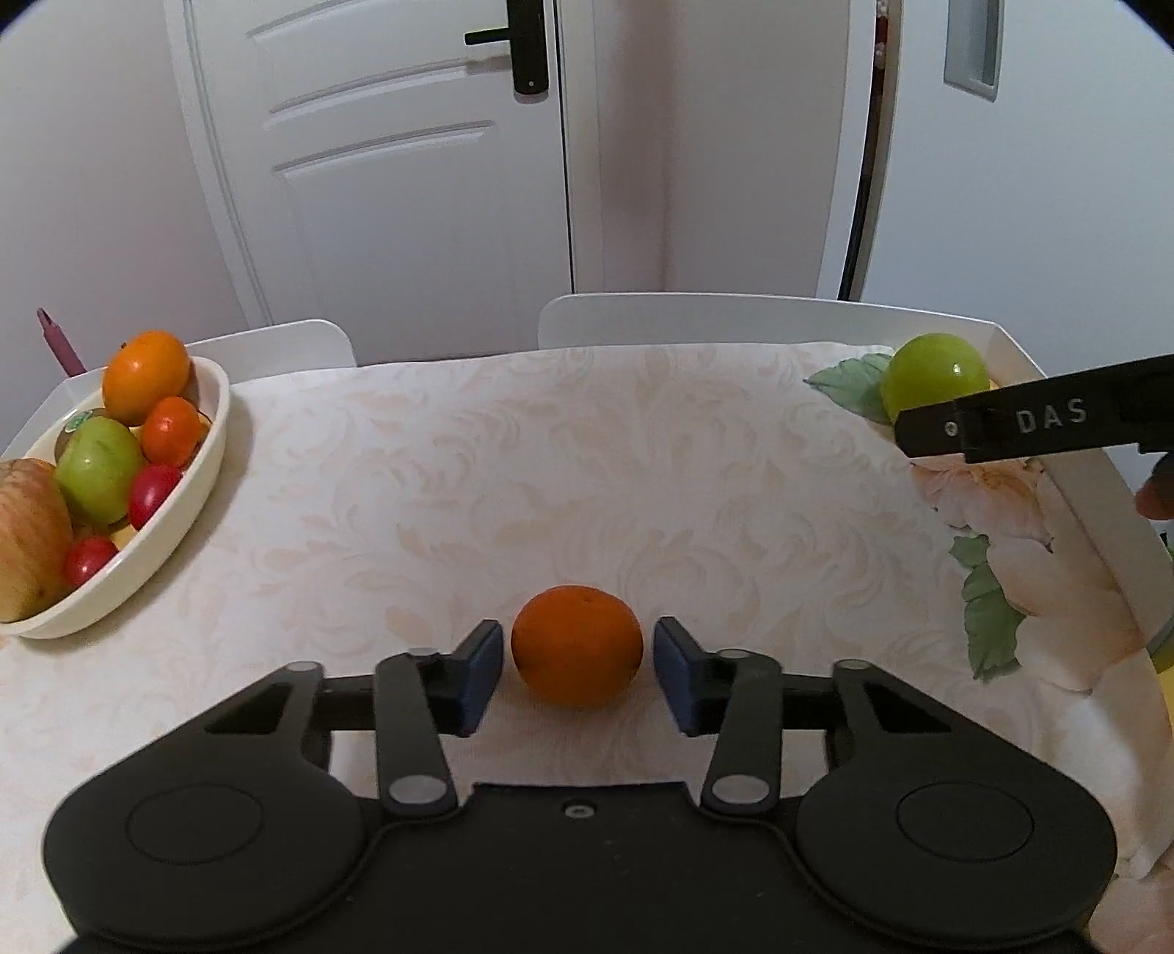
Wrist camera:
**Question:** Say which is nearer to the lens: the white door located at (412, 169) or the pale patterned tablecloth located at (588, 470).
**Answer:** That's the pale patterned tablecloth.

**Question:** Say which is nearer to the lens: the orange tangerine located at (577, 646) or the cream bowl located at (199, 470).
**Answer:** That's the orange tangerine.

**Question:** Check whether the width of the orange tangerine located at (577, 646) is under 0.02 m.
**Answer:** No.

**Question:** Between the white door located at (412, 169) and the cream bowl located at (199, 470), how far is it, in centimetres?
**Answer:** I get 98.7 cm.

